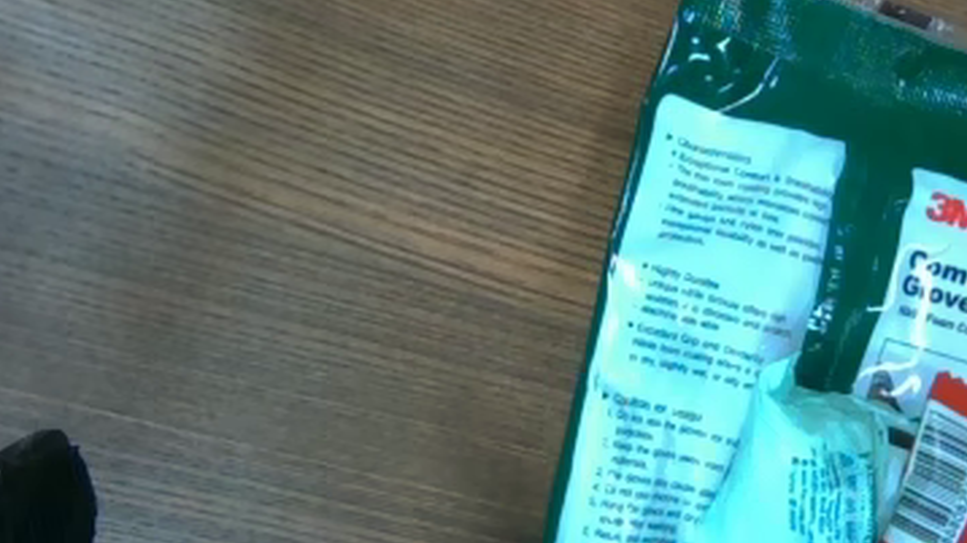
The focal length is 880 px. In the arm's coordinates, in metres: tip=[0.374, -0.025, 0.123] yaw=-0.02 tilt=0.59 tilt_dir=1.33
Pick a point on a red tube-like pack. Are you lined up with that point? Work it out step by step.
Red tube-like pack: at (960, 528)
Where the gripper would land: (508, 359)
Gap right in the picture ≈ 0.094 m
Gap up in the picture ≈ -0.030 m
Picture right, in the arm's axes = (cos(yaw), sin(yaw)) = (cos(-0.02), sin(-0.02)) = (1.000, -0.020)
Picture up, in the arm's axes = (-sin(yaw), cos(yaw)) = (0.020, 1.000)
Move = gap right × picture right + gap up × picture up = 0.094 × (1.000, -0.020) + (-0.030) × (0.020, 1.000) = (0.093, -0.032) m
Target = tip + move = (0.374, -0.025) + (0.093, -0.032) = (0.467, -0.057) m
Distance to move = √(0.093² + (-0.032)²) = 0.098 m
Lined up (within 0.02 m)? 0.098 ≥ 0.02, so no
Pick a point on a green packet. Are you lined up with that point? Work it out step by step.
Green packet: at (865, 209)
Where the gripper would land: (508, 359)
Gap right in the picture ≈ 0.092 m
Gap up in the picture ≈ 0.041 m
Picture right, in the arm's axes = (cos(yaw), sin(yaw)) = (cos(-0.02), sin(-0.02)) = (1.000, -0.020)
Picture up, in the arm's axes = (-sin(yaw), cos(yaw)) = (0.020, 1.000)
Move = gap right × picture right + gap up × picture up = 0.092 × (1.000, -0.020) + 0.041 × (0.020, 1.000) = (0.093, 0.039) m
Target = tip + move = (0.374, -0.025) + (0.093, 0.039) = (0.467, 0.014) m
Distance to move = √(0.093² + 0.039²) = 0.101 m
Lined up (within 0.02 m)? 0.101 ≥ 0.02, so no
